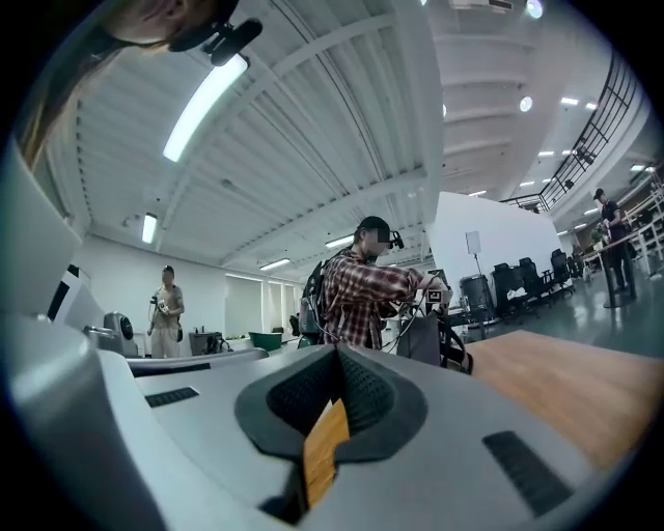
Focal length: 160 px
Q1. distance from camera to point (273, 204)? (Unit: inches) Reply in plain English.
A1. The camera sees point (273, 204) at a depth of 98.8 in.

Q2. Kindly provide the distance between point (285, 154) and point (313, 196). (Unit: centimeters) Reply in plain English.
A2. The actual distance between point (285, 154) and point (313, 196) is close to 88.9 cm.

